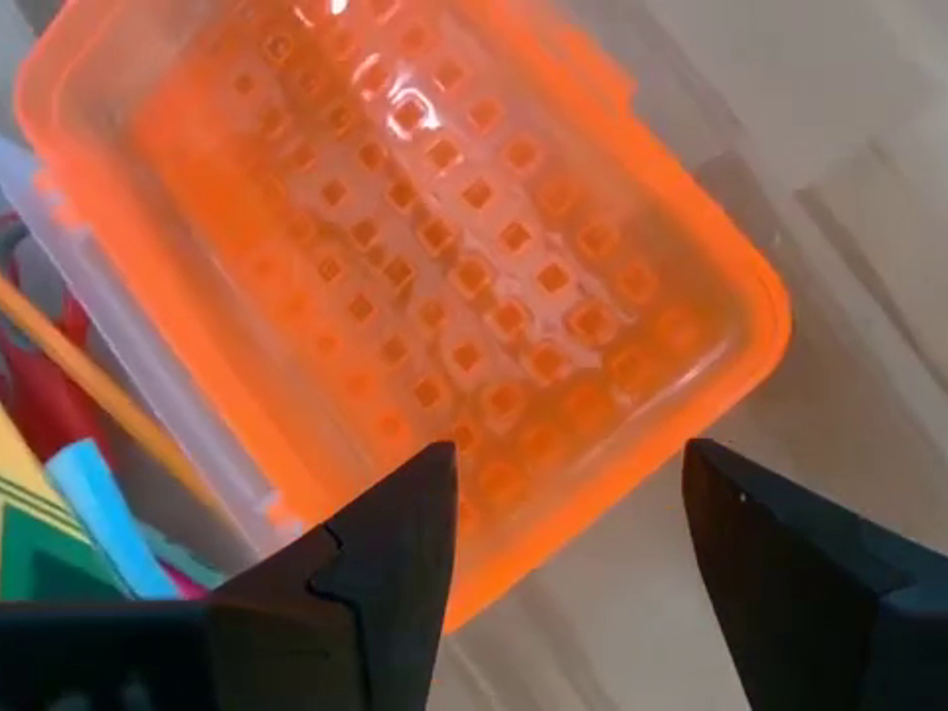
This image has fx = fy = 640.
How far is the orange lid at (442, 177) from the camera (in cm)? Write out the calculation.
Physical span ≈ 15.4 cm
Edges: (191, 369), (606, 53)
Span in pixels = √((606 − 191)² + (369 − 53)²) = 522 px
Distance = focal length × physical span ÷ span in pixels = 640 × 15.4 ÷ 522 = 18.9 cm
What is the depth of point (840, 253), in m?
0.176
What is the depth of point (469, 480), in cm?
19.5
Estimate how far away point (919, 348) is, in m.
0.171
